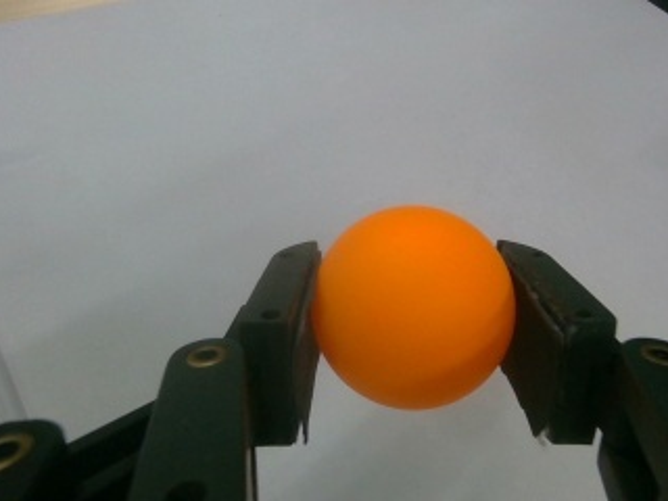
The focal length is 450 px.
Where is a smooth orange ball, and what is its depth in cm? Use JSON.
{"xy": [414, 297], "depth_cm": 7.0}
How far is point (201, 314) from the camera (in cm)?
19.7
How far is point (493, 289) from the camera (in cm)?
7.3
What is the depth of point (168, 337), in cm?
18.9
